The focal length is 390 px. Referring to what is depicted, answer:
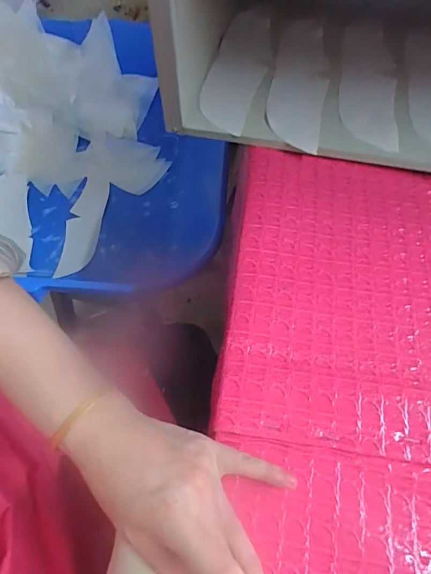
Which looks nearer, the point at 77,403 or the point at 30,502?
the point at 77,403

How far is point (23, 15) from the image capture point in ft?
2.48

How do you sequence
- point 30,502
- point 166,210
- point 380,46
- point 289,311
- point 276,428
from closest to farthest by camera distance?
point 276,428 → point 289,311 → point 30,502 → point 380,46 → point 166,210

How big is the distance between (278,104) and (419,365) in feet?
1.00

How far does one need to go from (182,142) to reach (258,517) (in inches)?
28.61

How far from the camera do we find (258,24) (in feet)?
1.66

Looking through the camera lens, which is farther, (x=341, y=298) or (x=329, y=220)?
(x=329, y=220)

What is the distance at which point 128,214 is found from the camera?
769 mm

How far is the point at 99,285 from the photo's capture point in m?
0.48

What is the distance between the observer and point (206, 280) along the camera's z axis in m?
1.16

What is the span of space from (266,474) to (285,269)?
0.536 ft

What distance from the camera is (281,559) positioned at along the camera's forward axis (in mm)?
236

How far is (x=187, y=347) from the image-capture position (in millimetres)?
596

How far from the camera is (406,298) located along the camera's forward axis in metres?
0.33

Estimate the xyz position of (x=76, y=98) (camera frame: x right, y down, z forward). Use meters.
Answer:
(-0.300, -0.406, 0.844)

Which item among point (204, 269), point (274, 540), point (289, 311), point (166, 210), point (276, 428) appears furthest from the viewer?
point (204, 269)

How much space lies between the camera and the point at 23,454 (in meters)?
0.38

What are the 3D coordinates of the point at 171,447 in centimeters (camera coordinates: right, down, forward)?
(-2.6, 9.6, 23.2)

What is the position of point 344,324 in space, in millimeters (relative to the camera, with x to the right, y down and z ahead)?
(103, 30, 313)

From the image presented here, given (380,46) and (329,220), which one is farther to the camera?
(380,46)

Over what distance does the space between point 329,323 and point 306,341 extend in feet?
0.09

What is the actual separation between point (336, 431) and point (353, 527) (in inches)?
2.22

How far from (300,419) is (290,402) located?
1.3cm
